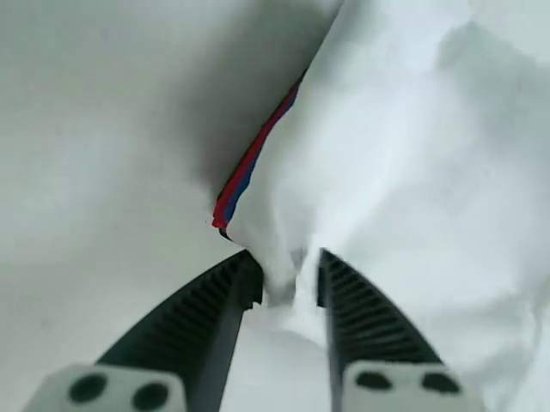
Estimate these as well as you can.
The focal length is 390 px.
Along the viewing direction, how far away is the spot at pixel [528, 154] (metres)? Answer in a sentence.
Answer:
The spot at pixel [528, 154] appears at a camera distance of 0.212 metres.
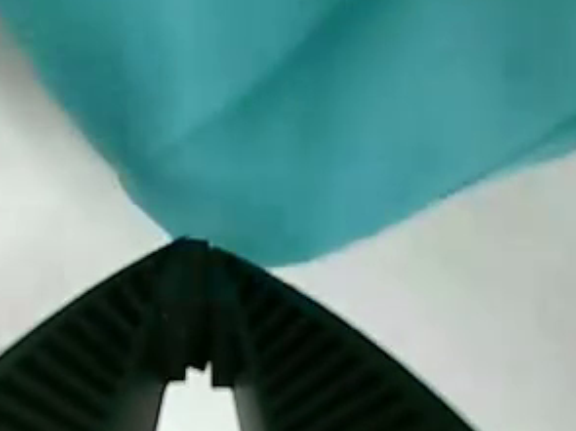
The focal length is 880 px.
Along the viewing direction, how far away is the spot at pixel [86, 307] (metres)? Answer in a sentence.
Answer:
The spot at pixel [86, 307] appears at a camera distance of 0.112 metres.
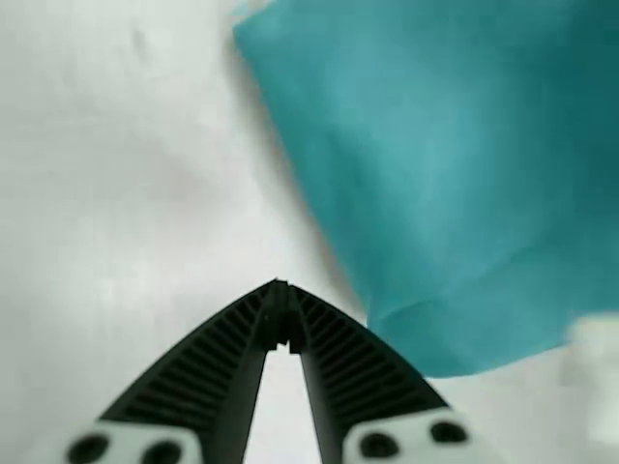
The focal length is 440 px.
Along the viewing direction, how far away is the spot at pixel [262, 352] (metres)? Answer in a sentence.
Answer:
The spot at pixel [262, 352] appears at a camera distance of 0.112 metres.
